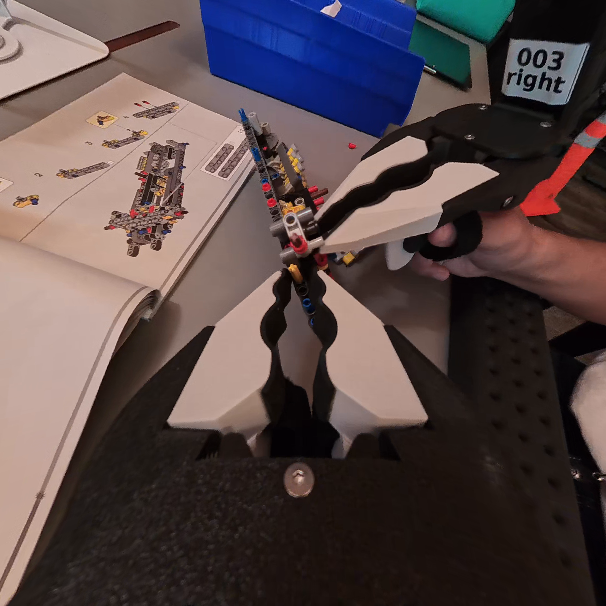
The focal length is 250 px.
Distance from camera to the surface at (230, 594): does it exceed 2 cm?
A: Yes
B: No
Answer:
A
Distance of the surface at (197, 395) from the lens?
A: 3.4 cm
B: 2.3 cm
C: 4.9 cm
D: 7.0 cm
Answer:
D
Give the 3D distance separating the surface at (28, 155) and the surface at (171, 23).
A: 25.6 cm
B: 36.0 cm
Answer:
B
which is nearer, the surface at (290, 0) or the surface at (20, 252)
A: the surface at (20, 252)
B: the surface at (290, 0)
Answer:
A
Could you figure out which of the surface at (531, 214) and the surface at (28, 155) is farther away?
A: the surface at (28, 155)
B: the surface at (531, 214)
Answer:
B
